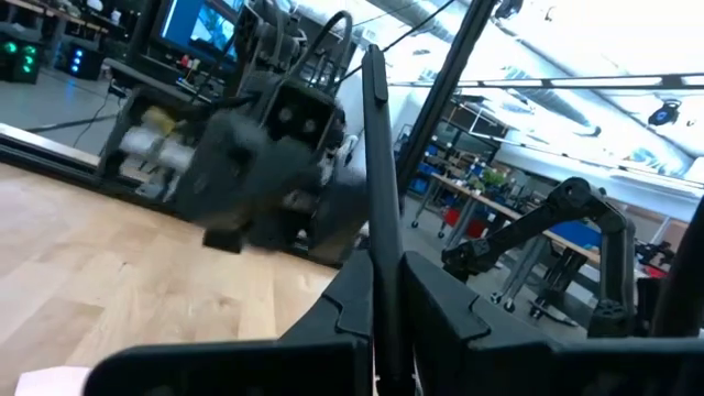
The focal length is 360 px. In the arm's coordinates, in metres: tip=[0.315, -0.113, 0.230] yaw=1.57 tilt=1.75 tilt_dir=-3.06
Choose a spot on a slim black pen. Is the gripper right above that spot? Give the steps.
Slim black pen: pixel (380, 219)
Going straight down, the gripper lands: below the image
Gap right in the image ≈ -0.009 m
Gap up in the image ≈ -0.005 m (measured parallel to the ground, though from here the point appears above the landing spot)
Image right, in the arm's axes = (cos(yaw), sin(yaw)) = (cos(1.57), sin(1.57)) = (0.001, 1.000)
Image up, in the arm's axes = (-sin(yaw), cos(yaw)) = (-1.000, 0.001)
Move = gap right * image right + gap up * image up = -0.009 * (0.001, 1.000) + (-0.005) * (-1.000, 0.001) = (0.005, -0.009) m
Target = tip + move = (0.315, -0.113) + (0.005, -0.009) = (0.320, -0.122) m
Distance to move = sqrt(0.005^2 + (-0.009)^2) = 0.010 m
Lined up (within 0.02 m)? 0.010 < 0.02, so yes
